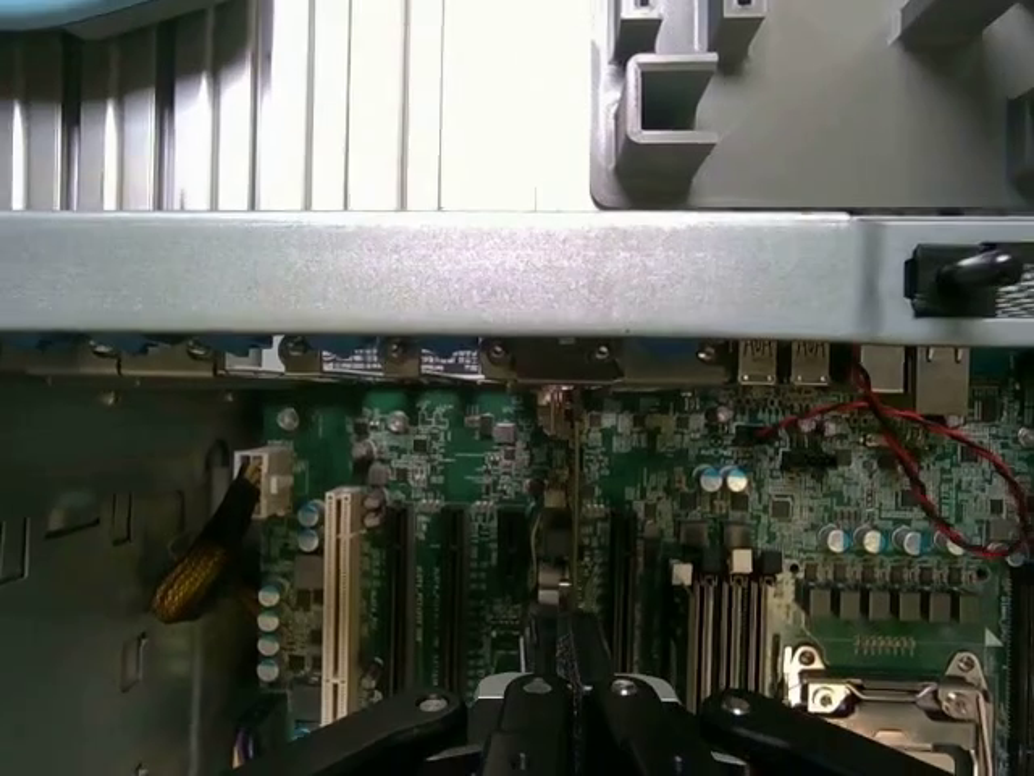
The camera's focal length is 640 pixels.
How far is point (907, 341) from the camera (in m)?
0.084
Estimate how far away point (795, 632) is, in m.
0.230
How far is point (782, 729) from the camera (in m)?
0.092
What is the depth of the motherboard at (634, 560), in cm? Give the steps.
True size ~ 27.5 cm
Endpoints: (259, 536), (1009, 585)
Apparent size = sqrt((1009 - 259)**2 + (585 - 536)**2) = 752 px
Distance from the camera = focal length * true size / apparent size = 640 * 27.5 / 752 = 23.4 cm
